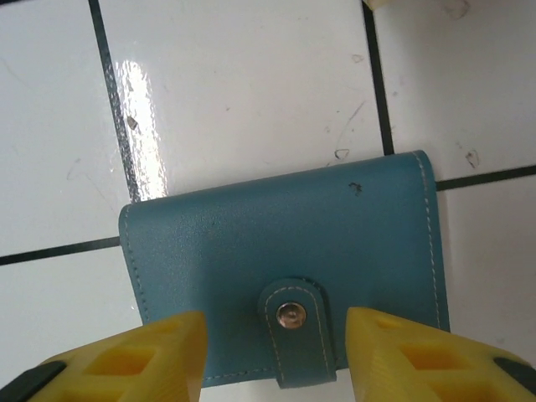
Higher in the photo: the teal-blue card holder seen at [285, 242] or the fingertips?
The teal-blue card holder seen at [285, 242]
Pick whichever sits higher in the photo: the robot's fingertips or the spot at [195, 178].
The spot at [195, 178]
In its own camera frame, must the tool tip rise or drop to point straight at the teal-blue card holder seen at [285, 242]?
Up
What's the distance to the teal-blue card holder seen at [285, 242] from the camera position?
Roughly 4.4 inches
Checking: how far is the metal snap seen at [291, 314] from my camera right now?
Roughly 4.4 inches
